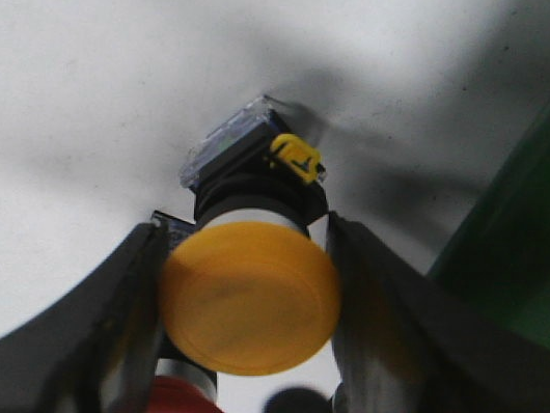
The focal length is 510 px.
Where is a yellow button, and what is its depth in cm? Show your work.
Pixel: (250, 288)
Endpoints: (160, 298), (339, 298)
Size in pixels = 339 − 160 = 179 px
Actual size ≈ 3.8 cm
Distance from the camera = focal length × actual size ÷ size in pixels = 510 × 3.8 ÷ 179 = 10.8 cm
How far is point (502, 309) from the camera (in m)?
0.114
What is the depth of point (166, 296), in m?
0.107
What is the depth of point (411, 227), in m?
0.190
